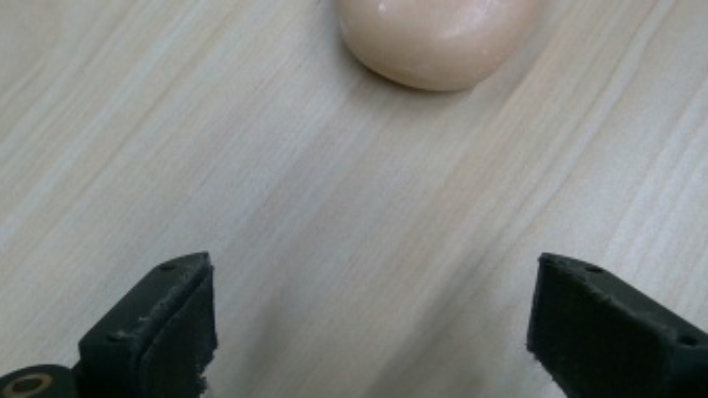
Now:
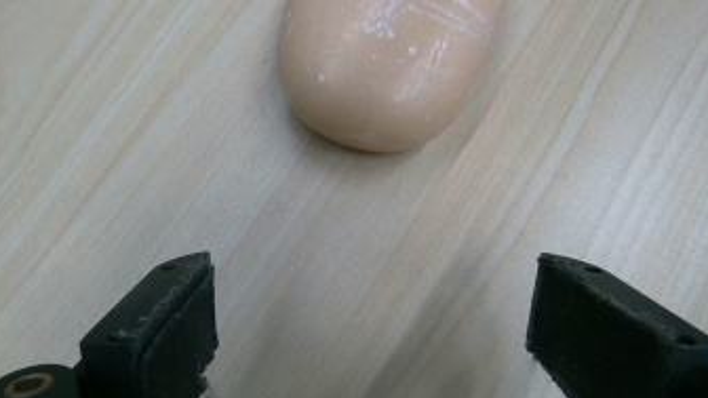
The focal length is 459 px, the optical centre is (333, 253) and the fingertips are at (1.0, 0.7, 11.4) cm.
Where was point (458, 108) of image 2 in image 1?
[513, 47]
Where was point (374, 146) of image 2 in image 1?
[426, 81]
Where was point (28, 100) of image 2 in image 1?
[84, 29]
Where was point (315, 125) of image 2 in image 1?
[368, 59]
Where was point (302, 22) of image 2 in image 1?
out of view
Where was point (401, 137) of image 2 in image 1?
[456, 72]
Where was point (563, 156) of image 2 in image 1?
[612, 106]
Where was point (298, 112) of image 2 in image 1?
[353, 45]
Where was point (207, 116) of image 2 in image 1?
[260, 51]
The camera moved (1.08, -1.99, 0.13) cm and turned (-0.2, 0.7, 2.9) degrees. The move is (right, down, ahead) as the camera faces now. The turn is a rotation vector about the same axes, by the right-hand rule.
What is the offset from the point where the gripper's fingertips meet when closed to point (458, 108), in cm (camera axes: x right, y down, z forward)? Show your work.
Same point in image 1: (513, 47)
Lens distortion: small
With the camera's turn undone = (513, 47) rotated by (0.2, -0.7, -2.9) degrees = (496, 37)
Parallax in y = 37 - 108 = -71 px
Pixels from centre = 37 - 253 = -216 px
Depth = (focal length * move down - pixels from centre * move ahead) / parallax = (459 * (-1.99) - (-216) * 0.13) / (-71) = (-913.41 - (-28.08)) / (-71) = -885.33 / (-71) = 12.5 cm
Right of the camera = (x - centre x) * depth / focal length = (458 - 333) * 12.5 / 459 = 3.4 cm
Down from the camera = (y - centre y) * depth / focal length = (108 - 253) * 12.5 / 459 = -3.9 cm
Offset = (right, down, depth) - fingertips = (3.4, -3.9, 12.5) - (1.0, 0.7, 11.4) = (2.4, -4.6, 1.1) cm
Would the fingertips close on that exact spot? no
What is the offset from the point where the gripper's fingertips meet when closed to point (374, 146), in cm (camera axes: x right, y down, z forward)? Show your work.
Same point in image 1: (426, 81)
Lens distortion: small
With the camera's turn undone = (426, 81) rotated by (0.2, -0.7, -2.9) degrees = (411, 75)
Parallax in y = 75 - 146 = -71 px
Pixels from centre = 75 - 253 = -178 px
Depth = (focal length * move down - pixels from centre * move ahead) / parallax = (459 * (-1.99) - (-178) * 0.13) / (-71) = (-913.41 - (-23.14)) / (-71) = -890.27 / (-71) = 12.5 cm
Right of the camera = (x - centre x) * depth / focal length = (374 - 333) * 12.5 / 459 = 1.1 cm
Down from the camera = (y - centre y) * depth / focal length = (146 - 253) * 12.5 / 459 = -2.9 cm
Offset = (right, down, depth) - fingertips = (1.1, -2.9, 12.5) - (1.0, 0.7, 11.4) = (0.1, -3.6, 1.1) cm
Would the fingertips close on that exact spot? no
